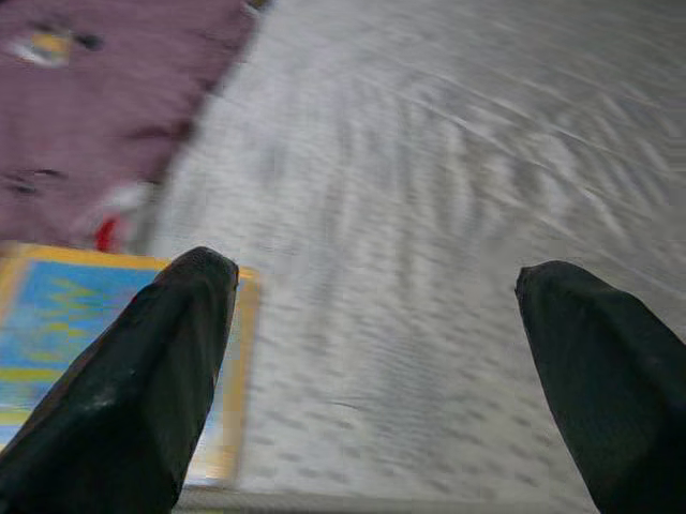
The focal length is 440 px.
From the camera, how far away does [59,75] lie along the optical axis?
1.849ft

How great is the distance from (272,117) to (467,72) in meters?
0.34

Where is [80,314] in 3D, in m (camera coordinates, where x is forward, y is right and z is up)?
(0.317, -0.191, -0.044)

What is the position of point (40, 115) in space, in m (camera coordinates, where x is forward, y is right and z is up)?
(0.496, -0.344, 0.158)

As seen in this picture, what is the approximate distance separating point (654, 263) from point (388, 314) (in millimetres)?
274

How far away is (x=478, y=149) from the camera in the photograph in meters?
0.54

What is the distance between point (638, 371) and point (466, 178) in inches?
18.03

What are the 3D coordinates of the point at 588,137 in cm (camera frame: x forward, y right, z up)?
(58.0, 32.8, 15.5)

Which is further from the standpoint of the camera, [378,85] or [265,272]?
[378,85]

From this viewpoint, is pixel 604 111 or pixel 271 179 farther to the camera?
pixel 604 111

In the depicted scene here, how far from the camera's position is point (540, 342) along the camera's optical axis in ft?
0.30

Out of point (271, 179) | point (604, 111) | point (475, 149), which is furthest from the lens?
point (604, 111)

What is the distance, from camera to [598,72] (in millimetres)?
728

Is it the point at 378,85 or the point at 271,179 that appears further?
the point at 378,85

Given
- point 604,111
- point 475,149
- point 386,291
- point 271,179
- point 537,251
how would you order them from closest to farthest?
point 386,291 < point 537,251 < point 271,179 < point 475,149 < point 604,111

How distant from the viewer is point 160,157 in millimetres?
453

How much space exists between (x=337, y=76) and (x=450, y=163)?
249mm

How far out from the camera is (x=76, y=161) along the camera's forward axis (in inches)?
17.10

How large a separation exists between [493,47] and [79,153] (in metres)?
0.68

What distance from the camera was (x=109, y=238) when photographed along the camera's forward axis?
36.8 centimetres

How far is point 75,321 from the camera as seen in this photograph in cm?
31.3

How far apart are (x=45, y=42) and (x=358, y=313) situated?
0.64 m

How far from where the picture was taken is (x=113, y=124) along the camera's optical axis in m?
0.48
